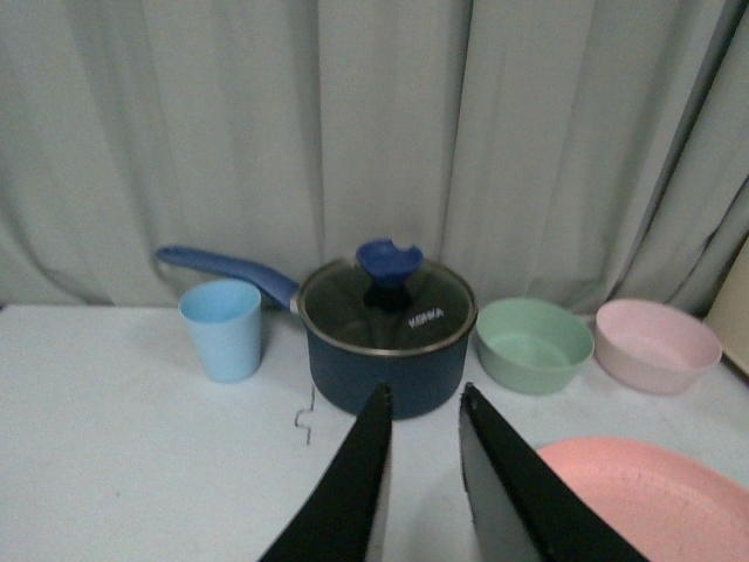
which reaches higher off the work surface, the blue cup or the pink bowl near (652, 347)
the blue cup
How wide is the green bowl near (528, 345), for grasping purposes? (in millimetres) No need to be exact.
115 millimeters
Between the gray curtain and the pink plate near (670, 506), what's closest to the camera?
the pink plate
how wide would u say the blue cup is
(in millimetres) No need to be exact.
65 millimeters
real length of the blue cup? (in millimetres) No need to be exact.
102 millimeters
